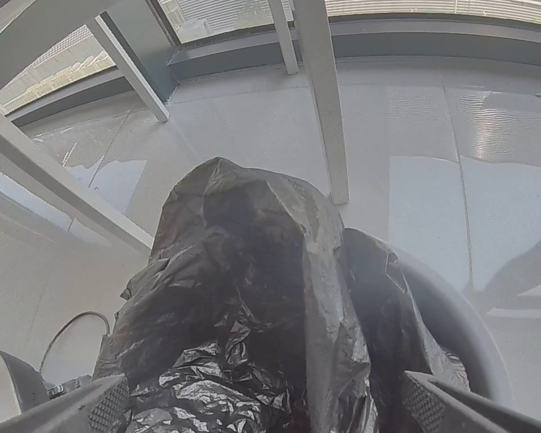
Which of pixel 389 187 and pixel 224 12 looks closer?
pixel 389 187

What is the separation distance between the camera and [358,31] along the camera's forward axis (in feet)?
1.822

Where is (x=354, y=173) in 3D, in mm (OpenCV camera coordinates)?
(135, -69, 455)

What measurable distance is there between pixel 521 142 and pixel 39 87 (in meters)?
1.494

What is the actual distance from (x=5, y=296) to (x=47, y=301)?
0.218 m

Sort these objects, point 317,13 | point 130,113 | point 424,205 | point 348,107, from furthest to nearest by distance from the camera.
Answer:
point 130,113 > point 348,107 > point 424,205 > point 317,13

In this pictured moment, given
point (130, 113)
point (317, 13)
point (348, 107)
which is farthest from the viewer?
point (130, 113)

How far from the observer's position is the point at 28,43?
16.6 cm

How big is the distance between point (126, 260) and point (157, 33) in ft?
1.891

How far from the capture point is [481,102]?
455 millimetres

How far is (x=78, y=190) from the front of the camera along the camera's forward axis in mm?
333

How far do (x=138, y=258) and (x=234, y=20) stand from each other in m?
0.612

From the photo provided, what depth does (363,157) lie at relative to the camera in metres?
0.466

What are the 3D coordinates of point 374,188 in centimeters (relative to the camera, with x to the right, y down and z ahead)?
(16.0, -4.4, 43.2)

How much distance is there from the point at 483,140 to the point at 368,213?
24.9 centimetres

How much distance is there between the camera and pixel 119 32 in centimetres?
53.8

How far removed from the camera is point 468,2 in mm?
480

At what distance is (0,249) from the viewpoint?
26.20 inches

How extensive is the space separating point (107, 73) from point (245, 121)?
1.936 feet

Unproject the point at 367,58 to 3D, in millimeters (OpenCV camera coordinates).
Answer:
(217, -353, 586)

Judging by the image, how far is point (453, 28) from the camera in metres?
0.489

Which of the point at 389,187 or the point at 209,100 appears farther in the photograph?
the point at 209,100

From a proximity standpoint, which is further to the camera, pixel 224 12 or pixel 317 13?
pixel 224 12
